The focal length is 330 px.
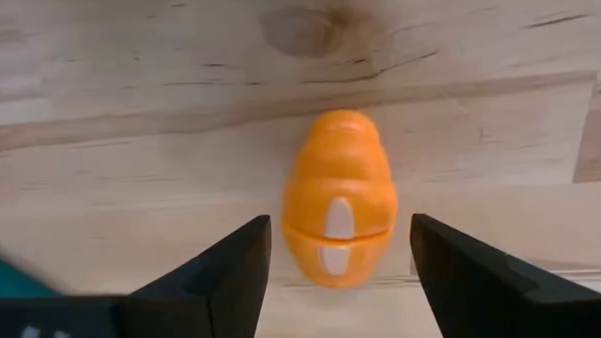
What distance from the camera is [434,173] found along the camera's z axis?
12.8 cm

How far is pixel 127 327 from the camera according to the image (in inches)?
1.51

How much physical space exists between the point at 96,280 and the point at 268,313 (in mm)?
92

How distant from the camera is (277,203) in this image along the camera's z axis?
0.14 meters

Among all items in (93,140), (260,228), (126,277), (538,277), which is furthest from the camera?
(126,277)

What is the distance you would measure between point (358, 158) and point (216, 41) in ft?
0.22

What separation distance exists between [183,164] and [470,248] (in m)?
0.11

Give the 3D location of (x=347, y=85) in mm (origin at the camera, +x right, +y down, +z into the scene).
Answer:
(18, -31, 120)

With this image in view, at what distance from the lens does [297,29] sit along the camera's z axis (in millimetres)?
115

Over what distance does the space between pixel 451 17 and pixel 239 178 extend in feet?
0.33

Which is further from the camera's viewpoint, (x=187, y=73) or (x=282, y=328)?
(x=282, y=328)

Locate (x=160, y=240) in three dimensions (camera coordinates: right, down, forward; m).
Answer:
(-0.067, 0.034, 0.159)

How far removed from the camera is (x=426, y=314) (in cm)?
15.7

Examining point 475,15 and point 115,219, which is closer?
point 475,15

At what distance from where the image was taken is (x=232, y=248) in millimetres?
80

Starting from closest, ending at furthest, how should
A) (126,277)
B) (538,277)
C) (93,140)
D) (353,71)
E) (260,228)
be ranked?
(538,277)
(260,228)
(353,71)
(93,140)
(126,277)

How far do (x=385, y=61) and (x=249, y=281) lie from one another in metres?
0.09

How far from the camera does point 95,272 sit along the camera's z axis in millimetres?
173

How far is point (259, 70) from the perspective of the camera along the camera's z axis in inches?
4.81

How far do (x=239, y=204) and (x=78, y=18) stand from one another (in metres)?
0.09

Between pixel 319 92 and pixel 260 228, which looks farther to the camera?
pixel 319 92

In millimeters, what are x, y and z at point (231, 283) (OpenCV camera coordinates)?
(-15, 24, 69)

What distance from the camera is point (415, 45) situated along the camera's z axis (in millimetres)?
112
